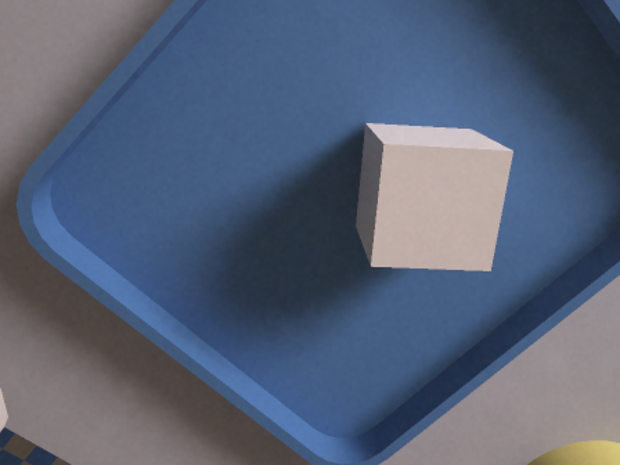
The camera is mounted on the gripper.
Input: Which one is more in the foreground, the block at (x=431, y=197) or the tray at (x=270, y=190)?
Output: Pretty sure it's the block.
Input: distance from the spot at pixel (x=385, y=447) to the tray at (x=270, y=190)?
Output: Roughly 13.8 centimetres.
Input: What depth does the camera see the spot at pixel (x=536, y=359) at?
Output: About 28.1 centimetres.
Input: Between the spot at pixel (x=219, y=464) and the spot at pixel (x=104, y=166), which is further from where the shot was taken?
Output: The spot at pixel (x=219, y=464) is deeper.
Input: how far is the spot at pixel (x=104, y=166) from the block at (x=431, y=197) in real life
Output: Roughly 13.6 centimetres.
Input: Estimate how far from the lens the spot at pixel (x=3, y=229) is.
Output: Around 24.5 centimetres.
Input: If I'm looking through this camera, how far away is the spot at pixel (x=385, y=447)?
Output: Approximately 26.9 centimetres.
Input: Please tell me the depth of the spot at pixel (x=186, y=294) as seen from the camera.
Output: The depth is 25.6 centimetres.
